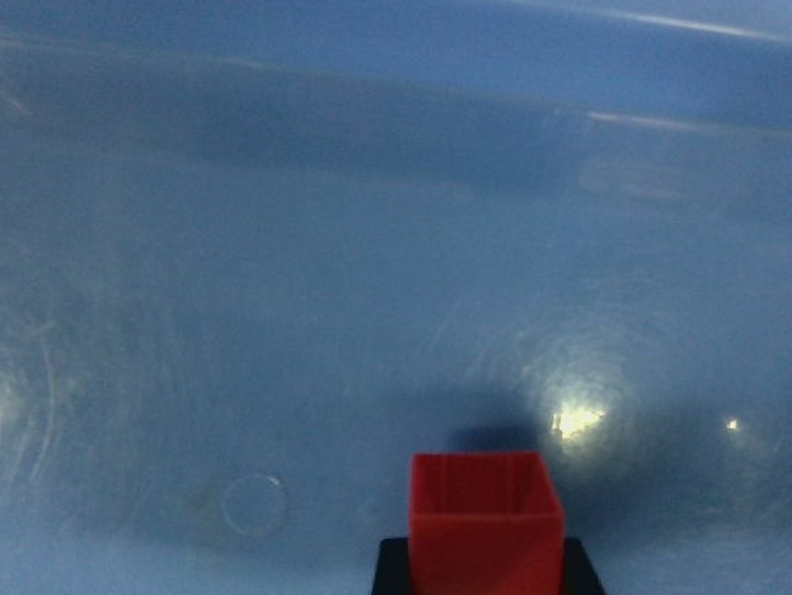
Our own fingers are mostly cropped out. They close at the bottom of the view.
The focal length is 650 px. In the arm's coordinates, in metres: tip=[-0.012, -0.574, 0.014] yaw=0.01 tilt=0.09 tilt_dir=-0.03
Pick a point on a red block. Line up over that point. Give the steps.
Red block: pixel (484, 547)
Where the gripper would land: (486, 572)
Error right in the picture ≈ -0.005 m
Error up in the picture ≈ 0.017 m
Picture right, in the arm's axes = (cos(yaw), sin(yaw)) = (cos(0.01), sin(0.01)) = (1.000, 0.010)
Picture up, in the arm's axes = (-sin(yaw), cos(yaw)) = (-0.010, 1.000)
Move = error right × picture right + error up × picture up = -0.005 × (1.000, 0.010) + 0.017 × (-0.010, 1.000) = (-0.005, 0.017) m
New position = tip + move = (-0.012, -0.574) + (-0.005, 0.017) = (-0.017, -0.557) m
Distance to move = √((-0.005)² + 0.017²) = 0.018 m
Lined up before moving (within 0.02 m)? 0.018 < 0.02, so yes
